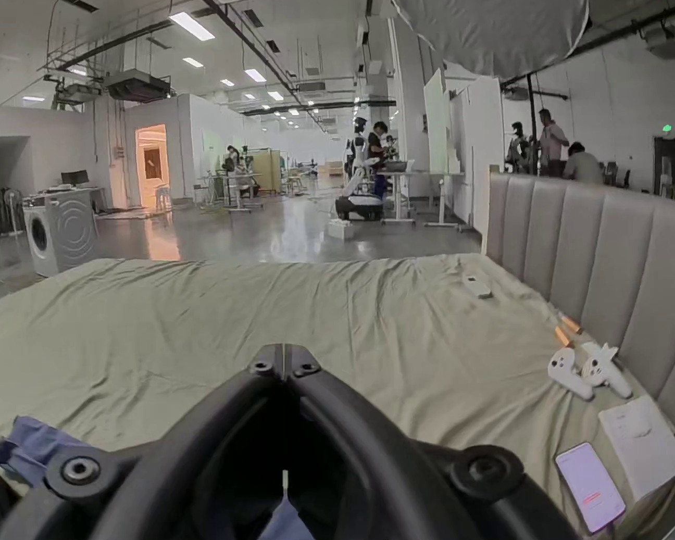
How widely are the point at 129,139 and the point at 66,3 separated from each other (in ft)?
13.579

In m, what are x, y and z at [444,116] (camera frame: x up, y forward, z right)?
(2.006, 3.536, 1.547)

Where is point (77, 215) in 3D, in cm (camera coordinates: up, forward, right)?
(43.1, 204.8, -247.7)

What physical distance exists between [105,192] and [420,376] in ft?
27.330

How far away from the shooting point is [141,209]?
19.861 feet

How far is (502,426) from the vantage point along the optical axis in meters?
0.416

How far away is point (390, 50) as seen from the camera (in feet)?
19.649

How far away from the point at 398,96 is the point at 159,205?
19.488 feet

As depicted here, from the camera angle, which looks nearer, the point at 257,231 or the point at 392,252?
the point at 392,252

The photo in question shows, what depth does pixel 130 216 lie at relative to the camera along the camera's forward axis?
213.52 inches

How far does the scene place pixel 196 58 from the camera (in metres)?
5.966

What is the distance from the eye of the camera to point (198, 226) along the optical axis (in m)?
4.546

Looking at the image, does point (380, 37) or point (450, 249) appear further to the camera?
point (380, 37)

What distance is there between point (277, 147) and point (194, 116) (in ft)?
7.754

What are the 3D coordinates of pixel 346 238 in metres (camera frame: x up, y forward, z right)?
(0.365, 3.433, 0.103)

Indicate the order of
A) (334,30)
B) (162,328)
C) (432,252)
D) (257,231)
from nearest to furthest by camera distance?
(162,328), (432,252), (257,231), (334,30)

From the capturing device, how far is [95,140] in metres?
5.389

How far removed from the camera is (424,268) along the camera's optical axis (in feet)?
3.676

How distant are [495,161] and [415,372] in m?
2.705

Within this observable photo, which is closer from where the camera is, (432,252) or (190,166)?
(432,252)

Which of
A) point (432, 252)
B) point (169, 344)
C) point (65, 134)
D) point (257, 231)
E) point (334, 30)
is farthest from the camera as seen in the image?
point (334, 30)

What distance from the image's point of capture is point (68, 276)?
37.78 inches

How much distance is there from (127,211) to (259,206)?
345.2cm
